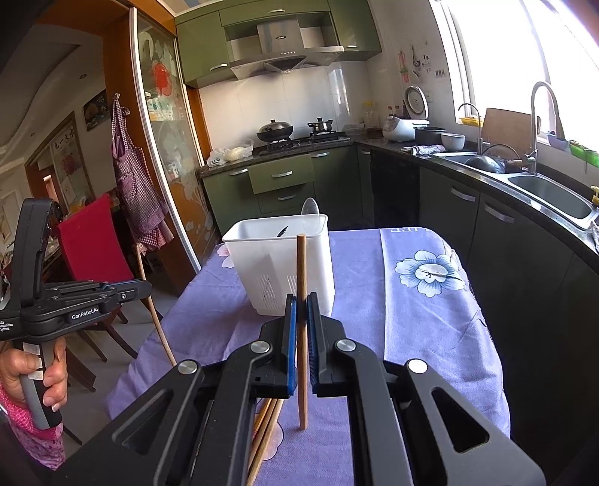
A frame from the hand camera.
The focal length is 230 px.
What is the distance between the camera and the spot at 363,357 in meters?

~0.07 m.

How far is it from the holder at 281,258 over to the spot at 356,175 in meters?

~1.68 m.

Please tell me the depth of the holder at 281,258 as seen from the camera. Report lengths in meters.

~0.30 m.

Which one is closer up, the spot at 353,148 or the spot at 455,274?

The spot at 455,274.

